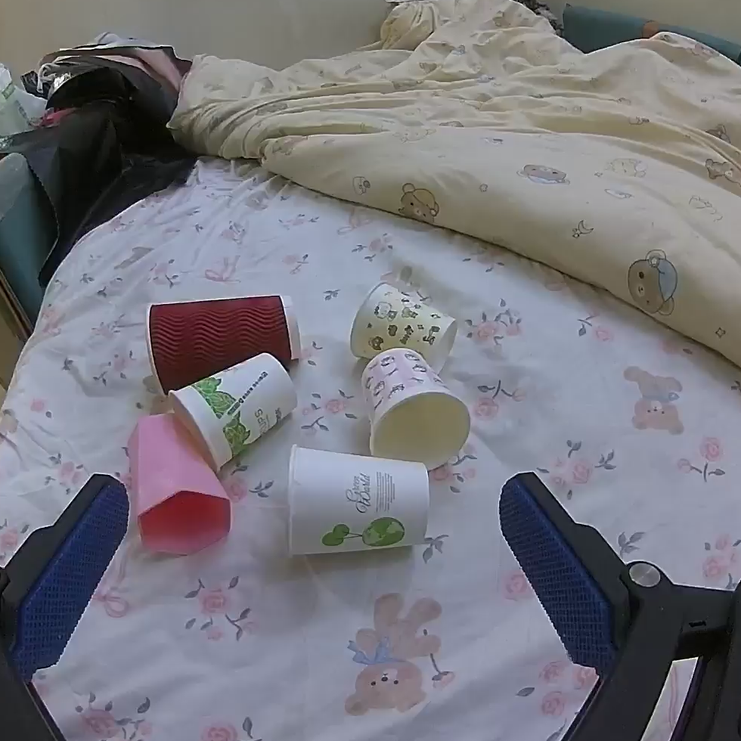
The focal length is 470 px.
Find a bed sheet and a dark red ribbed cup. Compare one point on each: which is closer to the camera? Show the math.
Bed sheet: pixel (208, 685), depth ≈ 22.3 cm
Dark red ribbed cup: pixel (195, 340), depth ≈ 37.9 cm
Comparison: 22.3 < 37.9
Closer: bed sheet
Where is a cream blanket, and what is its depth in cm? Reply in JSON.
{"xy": [644, 170], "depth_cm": 42.1}
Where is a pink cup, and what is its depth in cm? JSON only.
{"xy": [178, 500], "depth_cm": 27.1}
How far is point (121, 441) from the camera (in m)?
0.389
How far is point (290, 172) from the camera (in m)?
0.703
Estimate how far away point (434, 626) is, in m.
0.228
